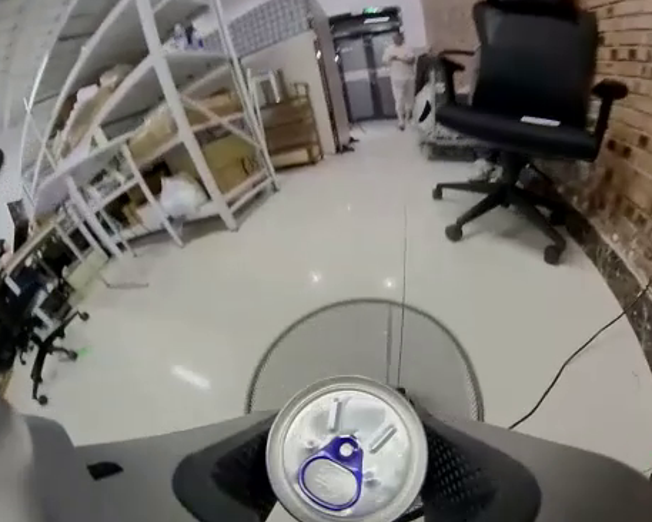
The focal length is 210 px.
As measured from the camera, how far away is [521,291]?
495 millimetres

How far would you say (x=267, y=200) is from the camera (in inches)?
60.12

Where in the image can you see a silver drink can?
(345, 449)

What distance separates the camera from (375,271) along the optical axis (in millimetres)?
704

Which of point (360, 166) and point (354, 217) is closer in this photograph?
point (354, 217)

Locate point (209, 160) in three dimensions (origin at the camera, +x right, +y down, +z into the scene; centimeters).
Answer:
(-62.5, -54.8, 108.2)

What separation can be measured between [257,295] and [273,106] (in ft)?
6.942

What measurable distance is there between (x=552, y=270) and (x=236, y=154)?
165.4 centimetres

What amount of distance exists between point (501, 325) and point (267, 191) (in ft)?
5.389

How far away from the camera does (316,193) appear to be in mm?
1416

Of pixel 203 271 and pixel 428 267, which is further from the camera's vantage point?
pixel 203 271

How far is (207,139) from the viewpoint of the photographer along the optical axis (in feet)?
3.730

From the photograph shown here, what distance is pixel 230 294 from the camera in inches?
31.00

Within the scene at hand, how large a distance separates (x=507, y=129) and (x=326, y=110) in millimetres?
1999

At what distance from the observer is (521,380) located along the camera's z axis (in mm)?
315

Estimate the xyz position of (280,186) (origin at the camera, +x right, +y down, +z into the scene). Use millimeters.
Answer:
(-370, -607, 1742)

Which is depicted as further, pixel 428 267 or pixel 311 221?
pixel 311 221

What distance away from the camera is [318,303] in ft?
2.129
